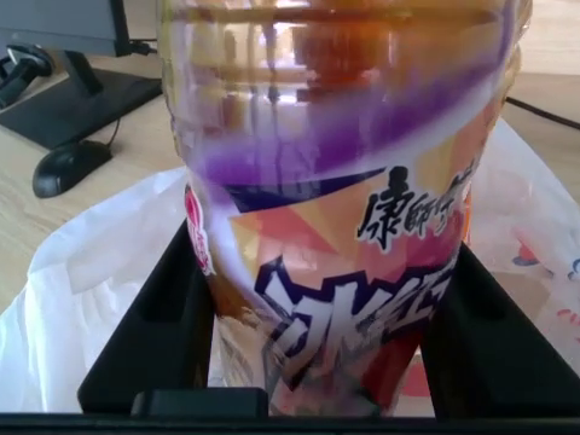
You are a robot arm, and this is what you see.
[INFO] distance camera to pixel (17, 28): 49.0 cm
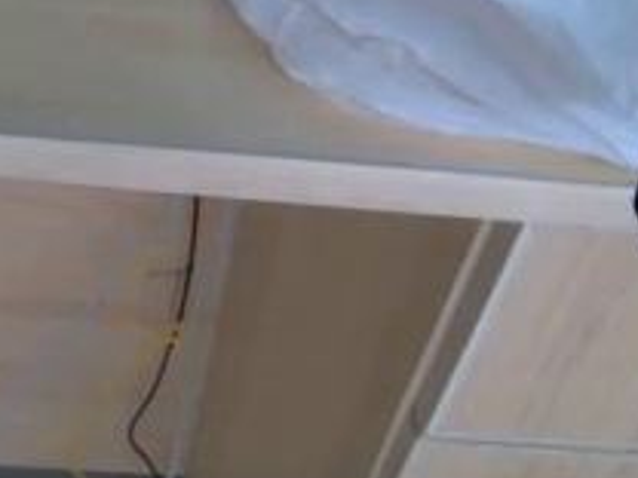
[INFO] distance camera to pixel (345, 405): 55.4 cm
